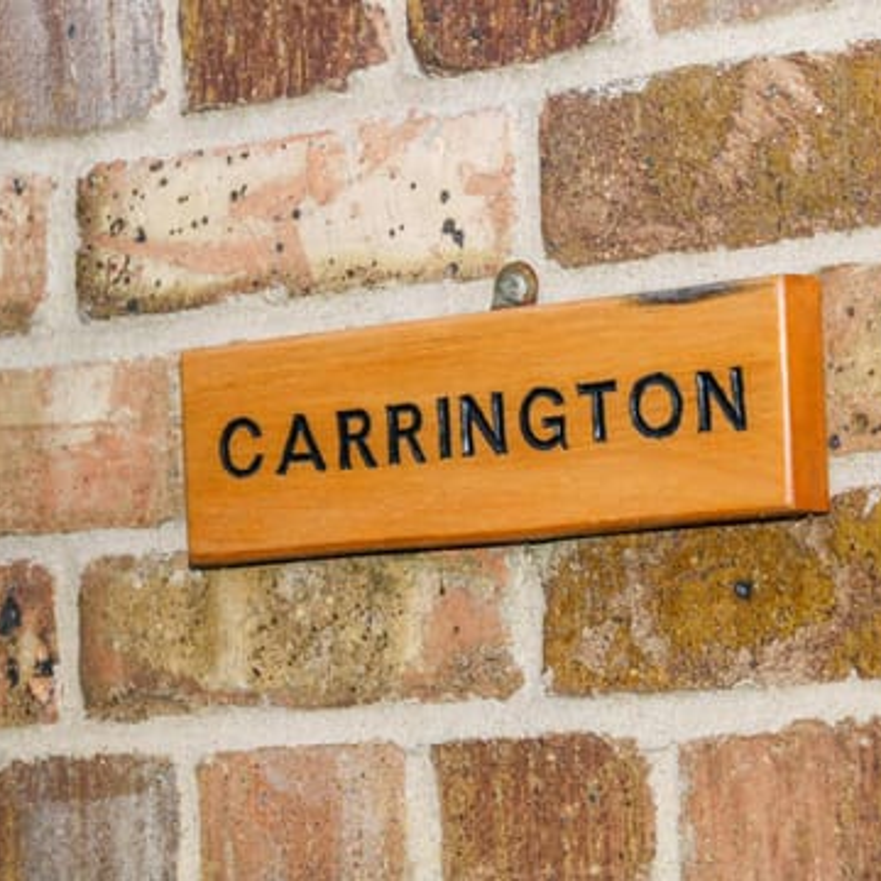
Quick check: how far is the brown brick at pixel [796, 148] from the varnished wood sign at pixel [510, 424]?
Answer: 17 cm
Longest side of the orange brick at pixel [292, 635] — how long?
Answer: 19 cm
